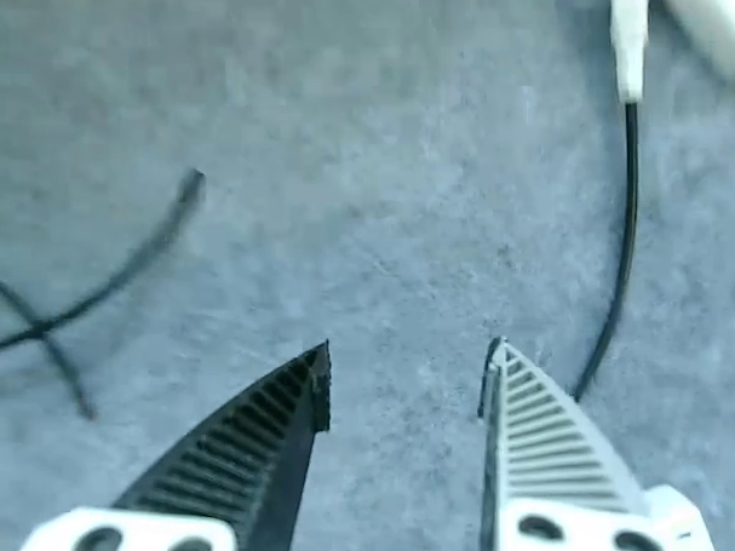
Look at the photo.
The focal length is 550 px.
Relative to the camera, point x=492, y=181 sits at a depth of 182 mm.
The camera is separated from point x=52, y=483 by 220 mm.
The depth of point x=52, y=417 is 217 mm.
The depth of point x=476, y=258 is 185 mm.
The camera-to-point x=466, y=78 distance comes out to 180 mm.
